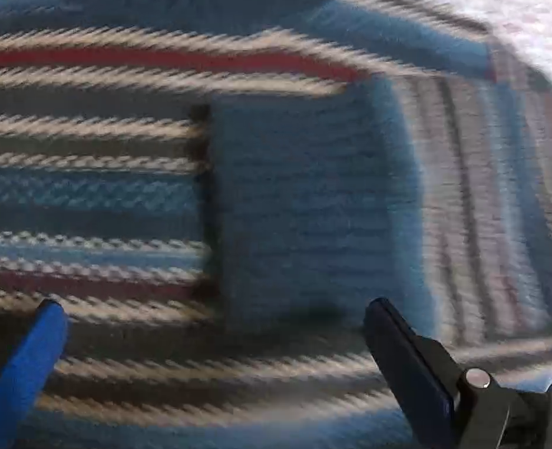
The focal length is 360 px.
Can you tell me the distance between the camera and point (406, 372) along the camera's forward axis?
0.299ft

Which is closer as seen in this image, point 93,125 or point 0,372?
point 0,372

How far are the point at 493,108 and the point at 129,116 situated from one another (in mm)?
202

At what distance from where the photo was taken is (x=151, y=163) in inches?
5.22

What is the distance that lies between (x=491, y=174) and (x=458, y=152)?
0.091 feet

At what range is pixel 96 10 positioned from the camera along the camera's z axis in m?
0.131

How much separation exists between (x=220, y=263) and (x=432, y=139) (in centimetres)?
11.9

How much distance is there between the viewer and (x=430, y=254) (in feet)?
0.524

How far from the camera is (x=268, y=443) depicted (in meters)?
0.126

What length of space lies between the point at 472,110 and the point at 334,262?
4.87 inches

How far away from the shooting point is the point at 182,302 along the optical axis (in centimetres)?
12.8

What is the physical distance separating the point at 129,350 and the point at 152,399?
0.020m

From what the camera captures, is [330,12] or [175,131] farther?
[330,12]

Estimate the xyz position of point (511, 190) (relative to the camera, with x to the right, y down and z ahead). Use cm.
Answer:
(14.1, -1.8, 18.2)

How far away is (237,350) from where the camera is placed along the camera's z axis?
12.9cm

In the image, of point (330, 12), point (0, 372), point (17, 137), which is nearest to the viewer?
point (0, 372)

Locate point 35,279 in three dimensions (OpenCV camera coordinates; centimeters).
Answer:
(-8.8, 2.2, 11.2)

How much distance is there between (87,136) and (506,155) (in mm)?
222

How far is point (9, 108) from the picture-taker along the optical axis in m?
0.117

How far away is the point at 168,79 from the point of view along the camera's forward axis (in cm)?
13.9

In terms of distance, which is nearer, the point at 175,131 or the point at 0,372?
the point at 0,372

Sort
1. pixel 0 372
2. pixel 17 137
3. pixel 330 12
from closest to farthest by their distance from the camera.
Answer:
pixel 0 372 → pixel 17 137 → pixel 330 12

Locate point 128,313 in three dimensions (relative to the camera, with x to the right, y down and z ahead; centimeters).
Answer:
(-5.2, 3.3, 12.1)
